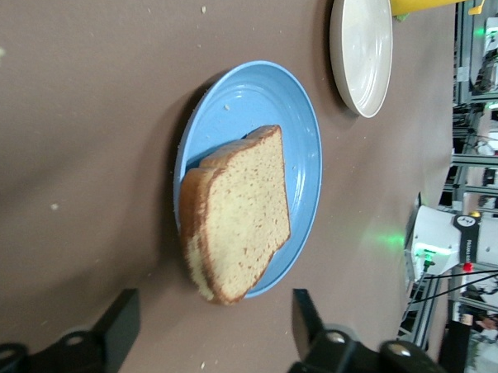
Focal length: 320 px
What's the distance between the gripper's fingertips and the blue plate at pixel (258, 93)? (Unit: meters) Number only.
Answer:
0.186
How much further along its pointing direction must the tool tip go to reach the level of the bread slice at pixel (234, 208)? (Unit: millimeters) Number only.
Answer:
61
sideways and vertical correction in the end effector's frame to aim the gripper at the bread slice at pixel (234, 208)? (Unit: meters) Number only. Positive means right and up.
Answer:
(0.009, 0.037)
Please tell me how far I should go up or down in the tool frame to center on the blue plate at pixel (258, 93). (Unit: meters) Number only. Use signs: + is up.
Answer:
0.127
